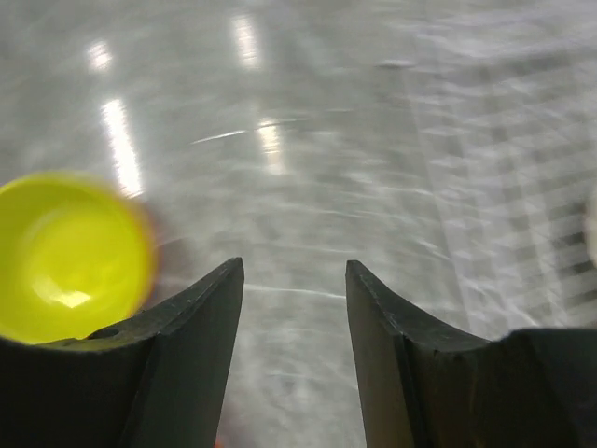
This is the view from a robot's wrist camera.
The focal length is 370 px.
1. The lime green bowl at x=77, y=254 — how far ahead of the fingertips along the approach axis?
Roughly 7.7 centimeters ahead of the tips.
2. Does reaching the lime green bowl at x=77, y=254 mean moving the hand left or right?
For the lime green bowl at x=77, y=254, it's left.
